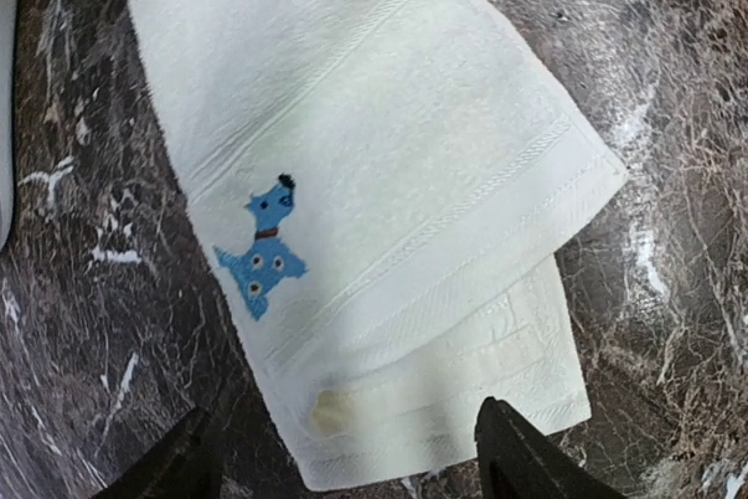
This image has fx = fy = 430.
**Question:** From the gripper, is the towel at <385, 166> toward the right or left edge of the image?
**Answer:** Right

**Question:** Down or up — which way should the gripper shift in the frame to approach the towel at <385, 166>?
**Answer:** Up

